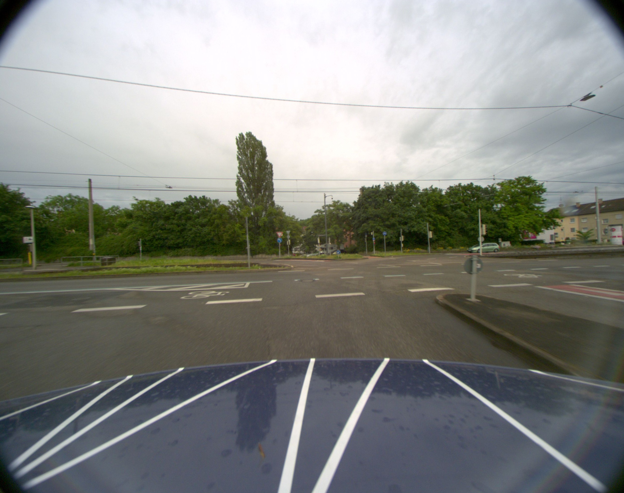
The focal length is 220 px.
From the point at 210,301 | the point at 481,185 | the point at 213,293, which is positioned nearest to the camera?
the point at 210,301

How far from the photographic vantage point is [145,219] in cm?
3395

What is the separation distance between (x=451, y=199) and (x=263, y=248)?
37.1 meters

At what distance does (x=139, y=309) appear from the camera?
594 cm

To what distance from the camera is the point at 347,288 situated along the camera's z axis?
8015 mm

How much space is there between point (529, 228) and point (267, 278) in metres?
52.6

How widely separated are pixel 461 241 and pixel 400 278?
4002cm

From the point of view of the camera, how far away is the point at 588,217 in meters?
58.9

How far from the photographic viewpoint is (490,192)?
43.9 m

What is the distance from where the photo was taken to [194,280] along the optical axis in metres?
10.5

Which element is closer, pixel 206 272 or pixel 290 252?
pixel 206 272

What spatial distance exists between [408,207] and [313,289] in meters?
36.7

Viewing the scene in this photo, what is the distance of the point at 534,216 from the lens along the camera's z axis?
40.6 m

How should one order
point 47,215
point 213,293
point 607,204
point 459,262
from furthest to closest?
point 607,204 → point 47,215 → point 459,262 → point 213,293

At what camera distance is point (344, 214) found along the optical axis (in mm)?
43466

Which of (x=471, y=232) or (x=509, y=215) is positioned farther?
(x=509, y=215)

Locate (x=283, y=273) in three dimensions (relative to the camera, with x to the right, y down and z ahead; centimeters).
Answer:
(-171, 140, 1280)

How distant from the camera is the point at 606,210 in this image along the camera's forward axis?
5528 cm

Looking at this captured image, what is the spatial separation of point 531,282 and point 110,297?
15.5 m

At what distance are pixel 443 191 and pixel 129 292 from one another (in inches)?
2051

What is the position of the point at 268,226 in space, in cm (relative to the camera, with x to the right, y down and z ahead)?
(-801, -407, 3936)

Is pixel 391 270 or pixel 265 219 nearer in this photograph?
pixel 391 270

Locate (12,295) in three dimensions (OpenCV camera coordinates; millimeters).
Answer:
(-11027, 1698, 8024)
